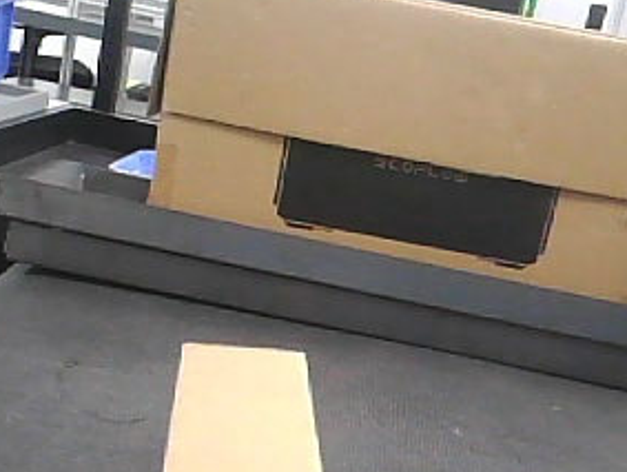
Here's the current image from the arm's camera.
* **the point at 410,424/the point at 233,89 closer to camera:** point at 410,424
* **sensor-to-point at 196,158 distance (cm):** 94.8
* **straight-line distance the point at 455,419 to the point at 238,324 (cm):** 21.3
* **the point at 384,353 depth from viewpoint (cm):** 93.1
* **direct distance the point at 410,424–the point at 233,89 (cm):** 32.4
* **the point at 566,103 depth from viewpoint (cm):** 92.9
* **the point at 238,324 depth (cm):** 93.0
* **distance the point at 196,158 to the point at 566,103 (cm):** 31.5
